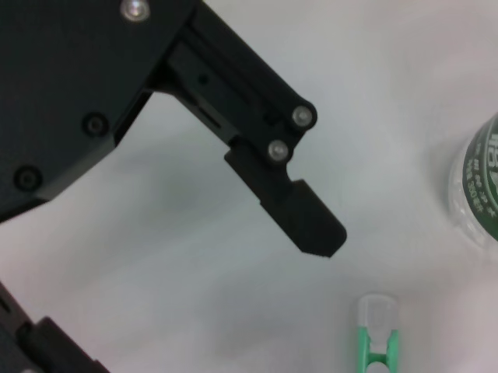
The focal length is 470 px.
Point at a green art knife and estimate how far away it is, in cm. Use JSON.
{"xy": [377, 342], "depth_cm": 18.0}
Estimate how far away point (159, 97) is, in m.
0.223
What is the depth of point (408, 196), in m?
0.202
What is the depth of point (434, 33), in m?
0.218
